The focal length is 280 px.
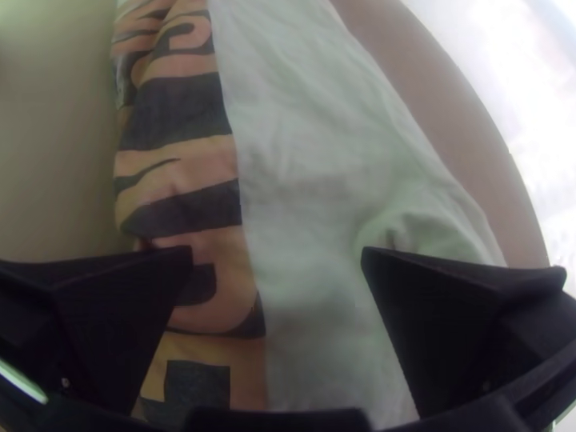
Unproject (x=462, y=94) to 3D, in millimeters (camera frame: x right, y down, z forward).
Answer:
(201, -131, 245)

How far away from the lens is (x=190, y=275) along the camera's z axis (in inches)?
4.13

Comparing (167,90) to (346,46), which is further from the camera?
(346,46)

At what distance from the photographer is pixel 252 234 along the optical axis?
0.129m

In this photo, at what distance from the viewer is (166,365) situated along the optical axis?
105 mm

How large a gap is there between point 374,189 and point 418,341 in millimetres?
87

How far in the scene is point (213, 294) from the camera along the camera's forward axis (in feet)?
0.361

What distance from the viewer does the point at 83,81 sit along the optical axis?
0.501 ft

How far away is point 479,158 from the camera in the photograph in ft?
0.728

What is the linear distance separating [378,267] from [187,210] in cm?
8.0

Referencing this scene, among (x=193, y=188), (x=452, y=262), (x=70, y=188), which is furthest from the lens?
(x=70, y=188)

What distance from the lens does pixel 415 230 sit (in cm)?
11.4

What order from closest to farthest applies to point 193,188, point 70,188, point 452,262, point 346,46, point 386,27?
point 452,262 → point 193,188 → point 70,188 → point 346,46 → point 386,27

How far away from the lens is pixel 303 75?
0.155m

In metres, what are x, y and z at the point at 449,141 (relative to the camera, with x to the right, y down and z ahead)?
(0.150, -0.065, 0.216)

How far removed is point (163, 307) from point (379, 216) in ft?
0.352

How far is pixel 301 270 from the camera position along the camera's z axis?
0.421ft

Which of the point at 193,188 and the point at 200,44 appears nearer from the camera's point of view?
the point at 193,188

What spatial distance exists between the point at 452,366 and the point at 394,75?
245mm

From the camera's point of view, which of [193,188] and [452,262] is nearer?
[452,262]

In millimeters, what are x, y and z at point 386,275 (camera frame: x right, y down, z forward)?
(34, 21, 90)

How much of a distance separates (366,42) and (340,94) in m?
0.132
